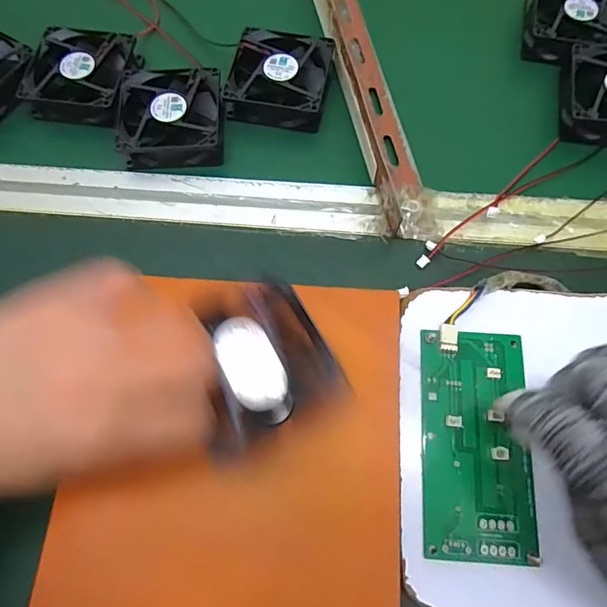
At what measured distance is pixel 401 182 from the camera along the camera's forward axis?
366mm

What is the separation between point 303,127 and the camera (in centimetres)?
38.4

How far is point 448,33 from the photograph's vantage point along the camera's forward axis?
19.90 inches

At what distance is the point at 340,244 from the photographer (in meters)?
0.35

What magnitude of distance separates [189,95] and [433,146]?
0.30 m

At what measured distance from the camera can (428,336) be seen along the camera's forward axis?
0.986ft

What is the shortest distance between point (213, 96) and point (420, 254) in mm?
213

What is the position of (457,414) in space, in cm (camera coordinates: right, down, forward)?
(9.6, 6.9, 28.7)

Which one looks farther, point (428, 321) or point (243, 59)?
point (243, 59)

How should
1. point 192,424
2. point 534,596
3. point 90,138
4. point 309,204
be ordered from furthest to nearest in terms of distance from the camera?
1. point 90,138
2. point 309,204
3. point 534,596
4. point 192,424

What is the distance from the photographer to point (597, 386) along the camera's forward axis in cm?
20.0

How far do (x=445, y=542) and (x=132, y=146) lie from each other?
346 mm

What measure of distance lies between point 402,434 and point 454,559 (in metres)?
0.07

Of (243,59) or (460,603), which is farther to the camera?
(243,59)

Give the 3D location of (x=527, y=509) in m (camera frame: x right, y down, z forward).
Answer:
(0.131, 0.120, 0.269)

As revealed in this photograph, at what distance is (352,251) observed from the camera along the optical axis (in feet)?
1.15

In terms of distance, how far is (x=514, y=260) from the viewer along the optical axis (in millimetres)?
337

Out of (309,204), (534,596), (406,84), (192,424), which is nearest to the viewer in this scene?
(192,424)

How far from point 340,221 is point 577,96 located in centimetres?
21.9

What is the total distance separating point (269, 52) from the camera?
38.6cm

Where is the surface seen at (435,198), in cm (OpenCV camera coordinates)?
(10.3, -8.1, 35.9)

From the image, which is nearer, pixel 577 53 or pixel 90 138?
pixel 577 53

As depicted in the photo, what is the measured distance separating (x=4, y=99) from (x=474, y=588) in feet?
1.62
